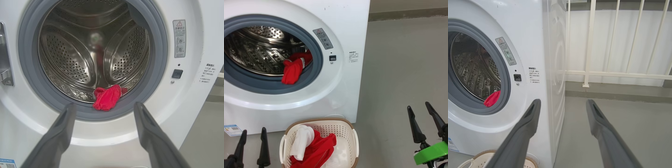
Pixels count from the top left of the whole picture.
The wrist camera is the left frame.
- Which is the closer of the two, pixel (49, 7) or pixel (108, 154)?
- pixel (49, 7)
- How far back from the lens is pixel (200, 92)?
- 36.3 centimetres
- What's the distance between pixel (91, 115) and pixel (200, 92)?
- 27.7 centimetres
